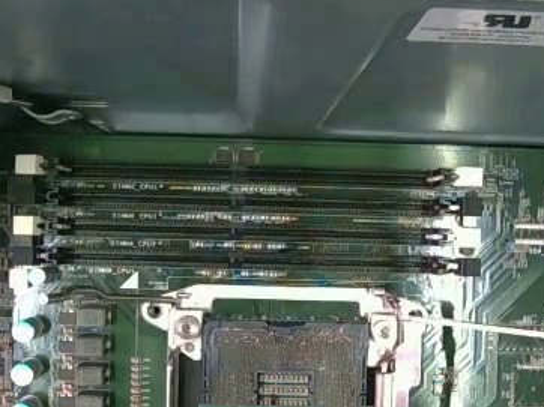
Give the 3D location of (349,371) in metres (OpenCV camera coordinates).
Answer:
(0.028, 0.060, 0.210)

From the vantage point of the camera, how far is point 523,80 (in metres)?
0.145

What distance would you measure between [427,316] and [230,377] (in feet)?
0.245

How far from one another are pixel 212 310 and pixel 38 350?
0.064 meters

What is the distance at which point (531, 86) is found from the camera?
0.491ft

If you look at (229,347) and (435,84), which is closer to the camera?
(435,84)

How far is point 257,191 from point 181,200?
2.7 cm

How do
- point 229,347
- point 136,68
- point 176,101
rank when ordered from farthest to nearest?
point 229,347 → point 176,101 → point 136,68

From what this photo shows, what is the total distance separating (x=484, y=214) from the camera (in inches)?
8.73

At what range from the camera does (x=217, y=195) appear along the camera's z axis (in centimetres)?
21.3

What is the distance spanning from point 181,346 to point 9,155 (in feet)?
0.300

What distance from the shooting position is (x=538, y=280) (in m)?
0.221

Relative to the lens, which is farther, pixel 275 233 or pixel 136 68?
pixel 275 233

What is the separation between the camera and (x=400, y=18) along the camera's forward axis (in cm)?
10.8

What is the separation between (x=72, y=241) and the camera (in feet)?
0.684

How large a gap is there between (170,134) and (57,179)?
0.043 metres

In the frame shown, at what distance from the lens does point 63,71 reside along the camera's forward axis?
0.148m

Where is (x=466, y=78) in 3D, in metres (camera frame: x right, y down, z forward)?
(0.046, -0.029, 0.145)

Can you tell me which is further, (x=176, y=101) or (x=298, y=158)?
(x=298, y=158)

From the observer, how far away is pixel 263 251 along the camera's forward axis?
213 millimetres

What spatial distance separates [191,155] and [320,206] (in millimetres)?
50

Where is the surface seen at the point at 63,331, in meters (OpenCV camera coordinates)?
(-0.075, 0.046, 0.208)

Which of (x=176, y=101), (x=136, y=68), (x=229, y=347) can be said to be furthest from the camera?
(x=229, y=347)
